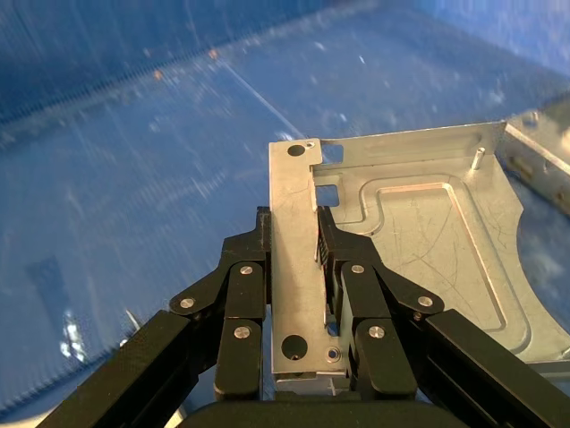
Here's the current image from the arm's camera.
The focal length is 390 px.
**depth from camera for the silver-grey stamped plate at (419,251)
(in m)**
around 0.189 m

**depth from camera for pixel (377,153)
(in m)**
around 0.210 m

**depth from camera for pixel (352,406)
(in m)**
around 0.069 m

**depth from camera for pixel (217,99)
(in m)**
around 0.305 m

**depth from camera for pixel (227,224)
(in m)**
around 0.222 m

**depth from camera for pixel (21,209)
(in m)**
around 0.243 m

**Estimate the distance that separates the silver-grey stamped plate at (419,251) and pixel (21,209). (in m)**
around 0.242 m

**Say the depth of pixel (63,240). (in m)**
around 0.224 m

